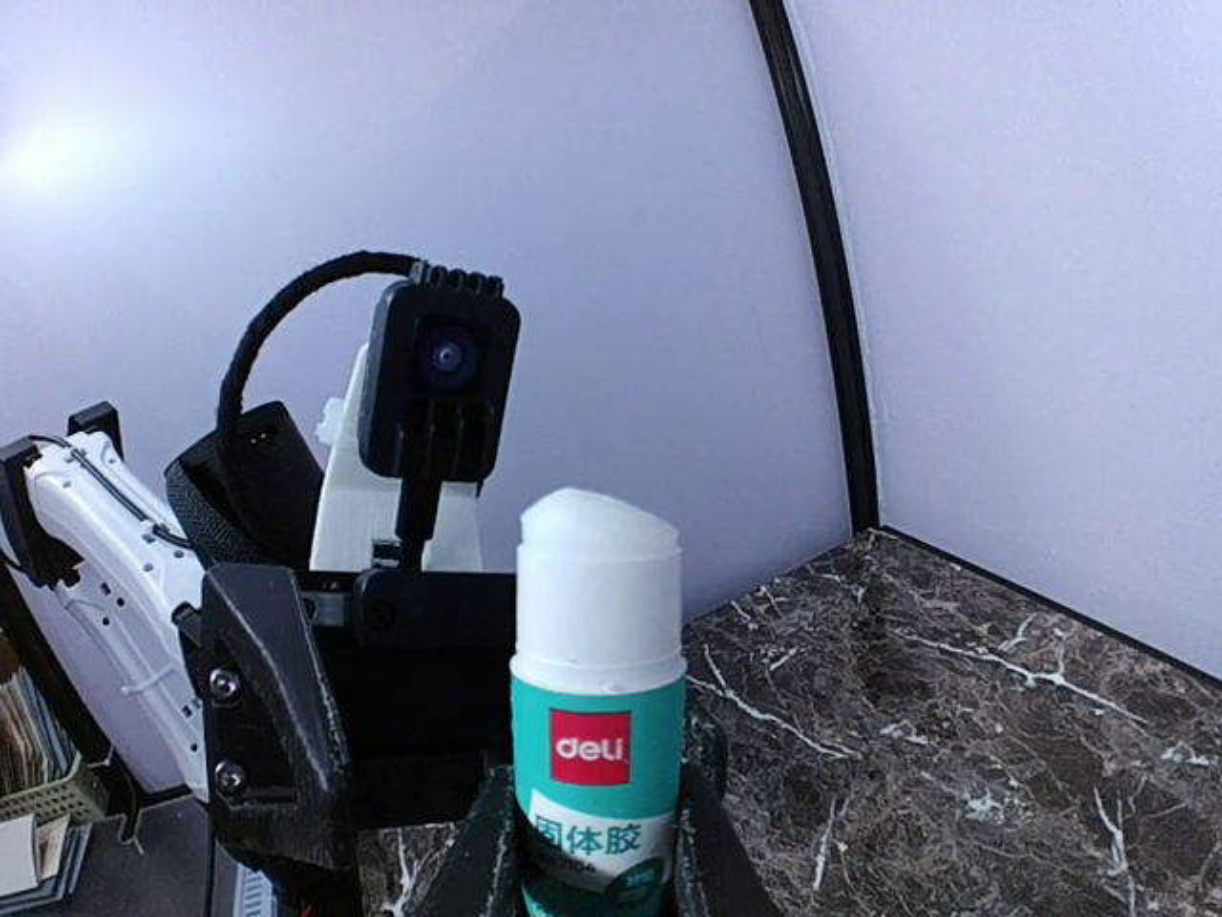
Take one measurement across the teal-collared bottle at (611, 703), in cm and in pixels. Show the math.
Real size ≈ 2.1 cm
Opposite edges: (514, 703), (684, 703)
Apparent size = 684 − 514 = 170 px
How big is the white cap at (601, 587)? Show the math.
Real size ≈ 2.4 cm
Opposite edges: (599, 692), (603, 495)
Apparent size = √((603 − 599)² + (692 − 495)²) = 197 px
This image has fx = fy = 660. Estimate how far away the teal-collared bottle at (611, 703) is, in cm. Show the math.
Distance = focal length × real size / apparent size = 660 × 2.1 / 170 = 8.2 cm
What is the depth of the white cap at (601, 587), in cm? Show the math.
Distance = focal length × real size / apparent size = 660 × 2.4 / 197 = 8.0 cm
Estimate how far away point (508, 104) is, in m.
0.584
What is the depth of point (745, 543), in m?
0.801
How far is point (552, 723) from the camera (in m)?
0.075
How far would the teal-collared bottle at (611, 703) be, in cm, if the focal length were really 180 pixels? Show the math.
Distance = focal length × real size / apparent size = 180 × 2.1 / 170 = 2.2 cm
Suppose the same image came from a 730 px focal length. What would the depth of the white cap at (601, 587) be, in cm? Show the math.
Distance = focal length × real size / apparent size = 730 × 2.4 / 197 = 8.9 cm
